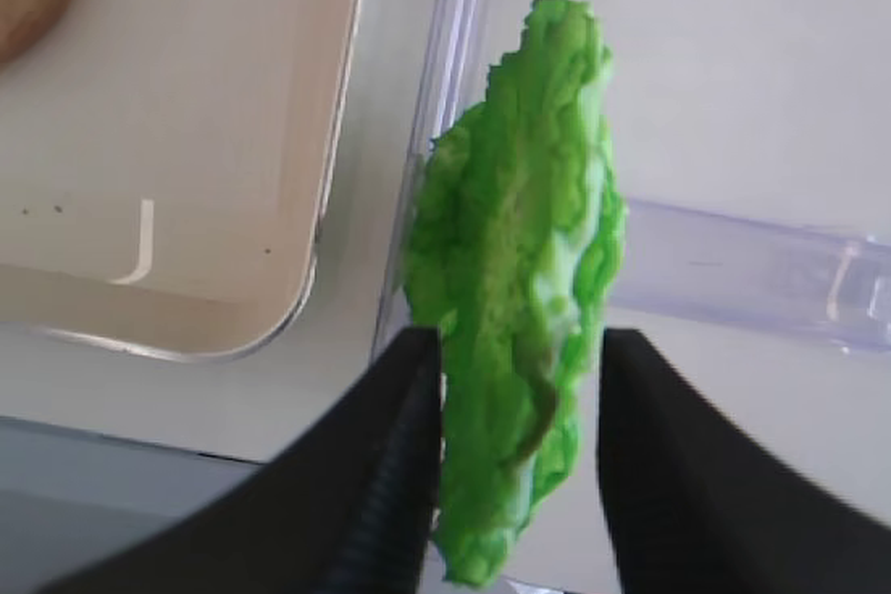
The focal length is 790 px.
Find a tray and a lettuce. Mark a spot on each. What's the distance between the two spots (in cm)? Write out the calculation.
Tray: pixel (242, 181), depth ~ 23.4 cm
Lettuce: pixel (522, 276), depth ~ 12.1 cm
Gap across the image ~ 8.5 cm
Depth gap = 23.4 - 12.1 = 11.3 cm
Distance = sqrt(gap across the image**2 + depth gap**2) = sqrt(8.5**2 + 11.3**2) = 14.1 cm
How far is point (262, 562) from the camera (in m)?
0.061
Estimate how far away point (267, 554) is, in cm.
6.3
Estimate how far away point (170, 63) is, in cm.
22.9
